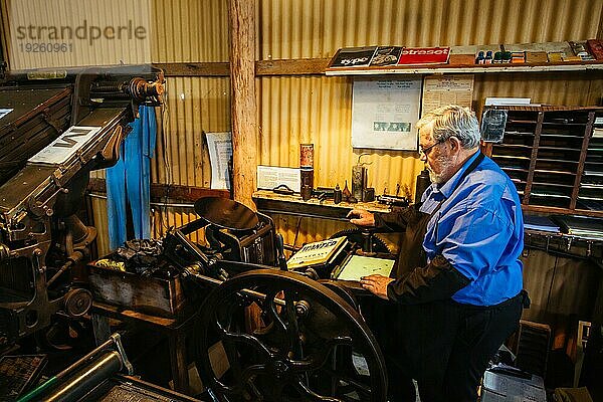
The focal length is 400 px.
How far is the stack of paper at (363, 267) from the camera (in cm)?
209.4
